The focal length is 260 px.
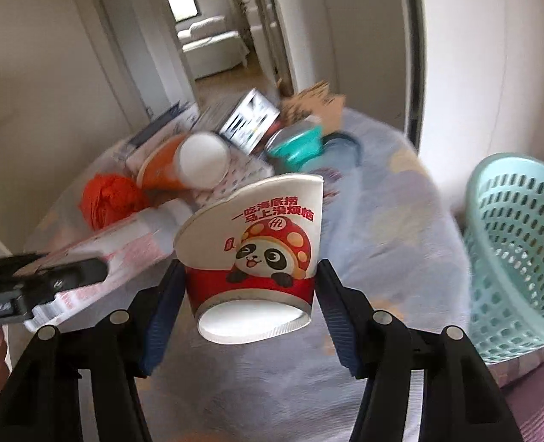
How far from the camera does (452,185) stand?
68.4 centimetres

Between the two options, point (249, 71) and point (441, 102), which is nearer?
point (441, 102)

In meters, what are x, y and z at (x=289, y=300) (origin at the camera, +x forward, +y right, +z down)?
(0.094, 0.007, 0.029)

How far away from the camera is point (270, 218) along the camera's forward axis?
0.336 feet

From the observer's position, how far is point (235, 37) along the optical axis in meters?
2.85

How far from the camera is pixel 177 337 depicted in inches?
7.26

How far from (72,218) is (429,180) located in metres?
0.44

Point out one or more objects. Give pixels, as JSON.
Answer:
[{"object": "mint-green perforated plastic basket", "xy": [526, 250]}]

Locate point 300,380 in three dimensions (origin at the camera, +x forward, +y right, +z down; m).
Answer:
(0.148, 0.020, 0.104)

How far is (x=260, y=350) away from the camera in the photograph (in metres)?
0.17

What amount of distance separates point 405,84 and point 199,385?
0.67m

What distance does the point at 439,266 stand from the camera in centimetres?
16.8

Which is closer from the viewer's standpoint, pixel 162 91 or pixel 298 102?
pixel 298 102

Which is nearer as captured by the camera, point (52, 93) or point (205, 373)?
point (205, 373)

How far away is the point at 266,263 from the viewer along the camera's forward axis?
96 mm

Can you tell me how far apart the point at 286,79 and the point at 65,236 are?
3.491ft

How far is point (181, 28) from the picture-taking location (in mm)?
3439

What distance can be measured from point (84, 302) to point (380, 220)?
22.3 centimetres
